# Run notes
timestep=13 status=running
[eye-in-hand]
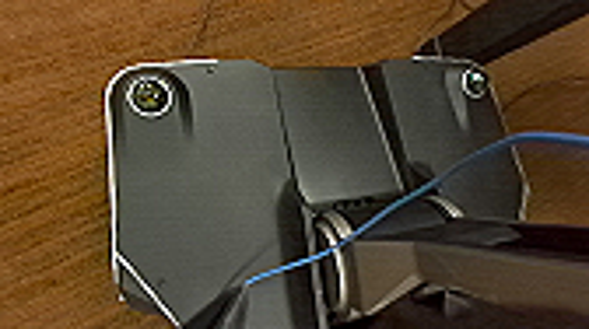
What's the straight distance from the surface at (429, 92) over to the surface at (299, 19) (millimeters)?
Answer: 413 mm.
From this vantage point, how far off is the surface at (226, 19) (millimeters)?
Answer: 753 mm.
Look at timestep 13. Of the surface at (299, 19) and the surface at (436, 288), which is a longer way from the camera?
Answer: The surface at (299, 19).
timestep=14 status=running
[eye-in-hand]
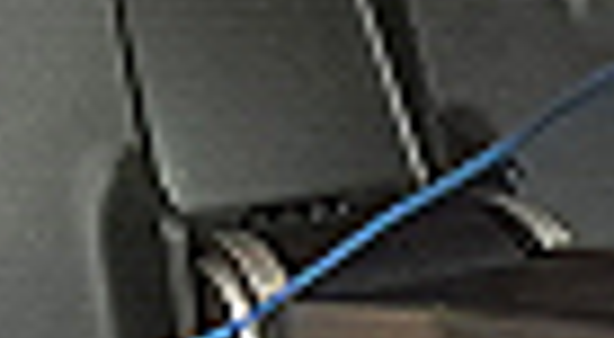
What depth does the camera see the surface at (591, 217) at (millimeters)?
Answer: 571 mm.
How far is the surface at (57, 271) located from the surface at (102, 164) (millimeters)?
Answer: 60 mm.
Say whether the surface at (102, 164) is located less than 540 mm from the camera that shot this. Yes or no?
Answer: Yes.
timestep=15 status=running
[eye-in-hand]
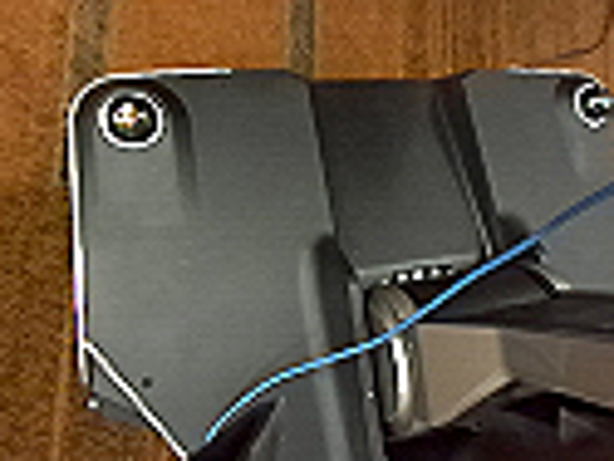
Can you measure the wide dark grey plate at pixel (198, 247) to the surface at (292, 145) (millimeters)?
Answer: 137 mm.
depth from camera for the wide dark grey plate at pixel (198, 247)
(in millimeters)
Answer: 417 mm.
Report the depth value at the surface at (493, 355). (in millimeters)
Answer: 264 mm.
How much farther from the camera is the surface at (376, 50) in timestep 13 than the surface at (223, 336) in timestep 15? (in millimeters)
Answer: 449 mm.
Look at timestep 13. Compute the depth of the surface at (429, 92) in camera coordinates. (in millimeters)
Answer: 555 mm.
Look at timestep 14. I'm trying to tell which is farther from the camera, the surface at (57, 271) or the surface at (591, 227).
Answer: The surface at (591, 227).
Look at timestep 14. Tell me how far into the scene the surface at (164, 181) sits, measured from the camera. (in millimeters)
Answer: 449 mm.
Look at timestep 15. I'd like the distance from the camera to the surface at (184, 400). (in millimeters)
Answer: 389 mm.
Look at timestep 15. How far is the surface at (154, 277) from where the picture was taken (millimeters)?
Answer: 407 mm.
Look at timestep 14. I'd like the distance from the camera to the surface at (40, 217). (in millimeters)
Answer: 398 mm.
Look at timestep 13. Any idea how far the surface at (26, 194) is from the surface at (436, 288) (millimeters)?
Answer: 719 mm.
